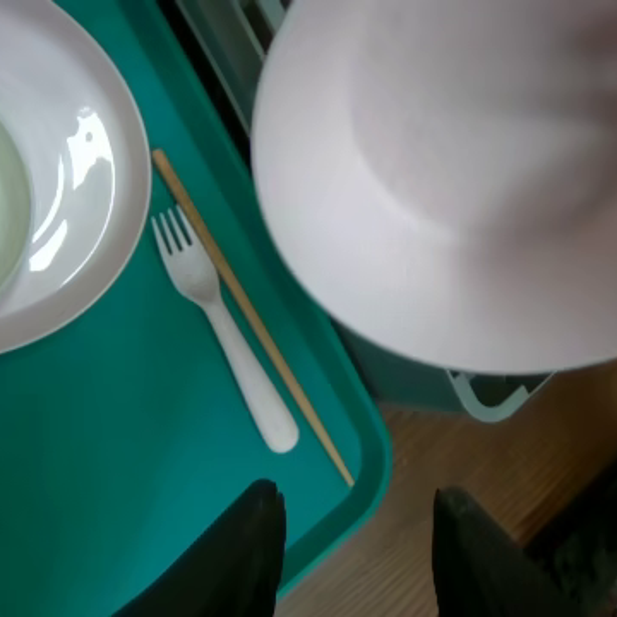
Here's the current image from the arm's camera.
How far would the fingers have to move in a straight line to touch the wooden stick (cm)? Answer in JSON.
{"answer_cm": 26.7}

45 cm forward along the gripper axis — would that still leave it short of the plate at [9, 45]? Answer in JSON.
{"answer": false}

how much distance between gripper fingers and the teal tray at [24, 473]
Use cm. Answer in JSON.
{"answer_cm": 25.8}

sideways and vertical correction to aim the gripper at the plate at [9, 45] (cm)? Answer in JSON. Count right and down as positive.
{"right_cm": -17.3, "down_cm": -6.9}

